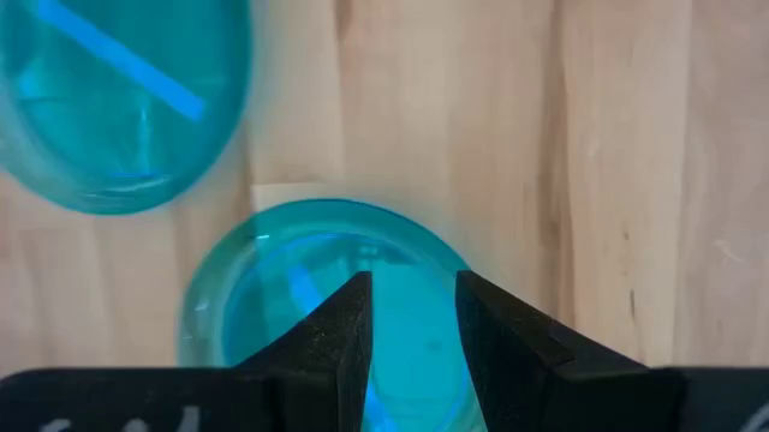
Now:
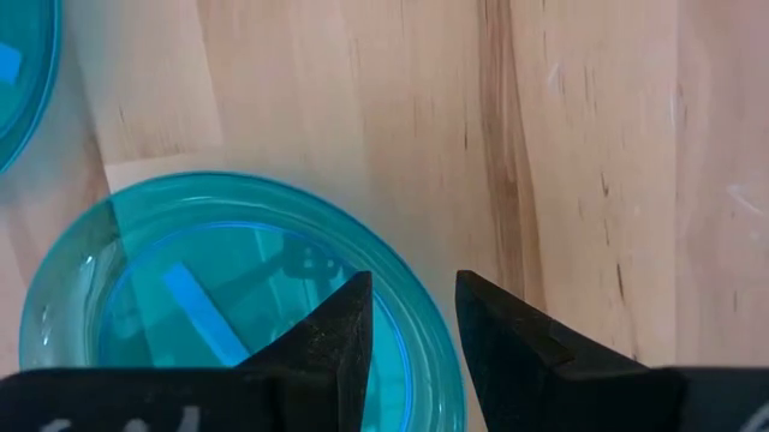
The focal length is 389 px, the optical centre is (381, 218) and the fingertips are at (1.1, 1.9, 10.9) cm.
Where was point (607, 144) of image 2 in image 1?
[629, 202]
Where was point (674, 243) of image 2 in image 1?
[675, 279]
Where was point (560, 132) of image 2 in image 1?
[595, 191]
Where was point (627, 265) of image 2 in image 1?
[638, 293]
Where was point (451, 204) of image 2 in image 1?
[511, 234]
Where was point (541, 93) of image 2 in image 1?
[584, 162]
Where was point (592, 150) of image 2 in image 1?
[618, 206]
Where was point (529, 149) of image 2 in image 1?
[571, 200]
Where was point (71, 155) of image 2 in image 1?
[229, 178]
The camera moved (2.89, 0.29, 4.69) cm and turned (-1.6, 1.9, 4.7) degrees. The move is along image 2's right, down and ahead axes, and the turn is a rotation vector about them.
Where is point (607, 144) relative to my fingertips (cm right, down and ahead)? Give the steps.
In image 1: (629, 202)
Lens distortion: small
Without the rotation = (629, 202) rotated by (1.6, -1.9, -4.7) degrees = (609, 172)
Parallax in y = 172 - 144 = 28 px
Pixels from centre = 172 - 218 = -46 px
Depth = (focal length · move down - pixels from centre · move ahead) / parallax = (389 · 0.29 - (-46) · 4.69) / 28 = (112.81 - (-215.74)) / 28 = 328.55 / 28 = 11.7 cm
Right of the camera = (x - centre x) · depth / focal length = (607 - 381) · 11.7 / 389 = 6.8 cm
Down from the camera = (y - centre y) · depth / focal length = (144 - 218) · 11.7 / 389 = -2.2 cm
Offset = (right, down, depth) - fingertips = (6.8, -2.2, 11.7) - (1.1, 1.9, 10.9) = (5.7, -4.1, 0.8) cm
Between the fingers? no
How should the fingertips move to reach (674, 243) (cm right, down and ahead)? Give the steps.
In image 1: (675, 279)
Lens distortion: small, but the point shifts too little to triangulate reliably
Depth by eye ≈ 12.3 cm
Right of the camera = (x - centre x) · depth / focal length = (674 - 381) · 12.3 / 389 = 9.3 cm
Down from the camera = (y - centre y) · depth / focal length = (243 - 218) · 12.3 / 389 = 0.8 cm
Offset = (right, down, depth) - fingertips = (9.3, 0.8, 12.3) - (1.1, 1.9, 10.9) = (8.2, -1.1, 1.4) cm
Between the fingers? no
